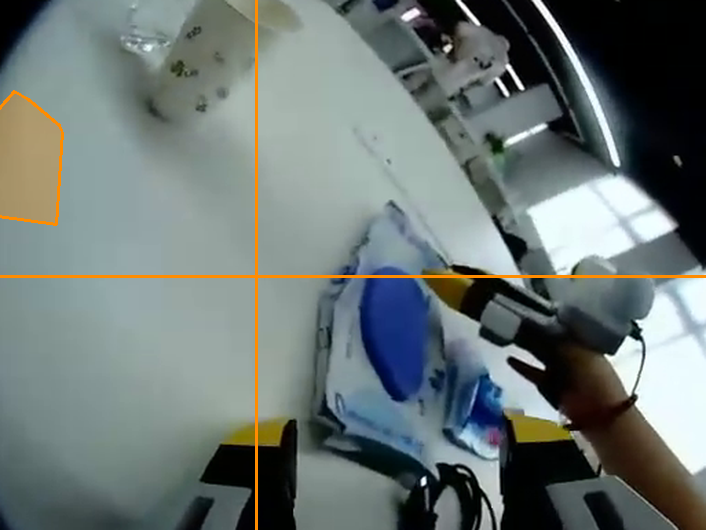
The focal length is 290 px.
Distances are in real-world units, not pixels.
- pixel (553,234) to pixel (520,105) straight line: 2.9 m
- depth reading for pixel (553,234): 3.1 m
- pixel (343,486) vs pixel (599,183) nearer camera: Pixel (343,486)
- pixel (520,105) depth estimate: 4.2 m
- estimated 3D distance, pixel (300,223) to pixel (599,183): 4.7 m
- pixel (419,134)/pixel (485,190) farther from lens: Pixel (485,190)
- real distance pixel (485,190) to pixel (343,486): 3.5 m
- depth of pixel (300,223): 0.2 m
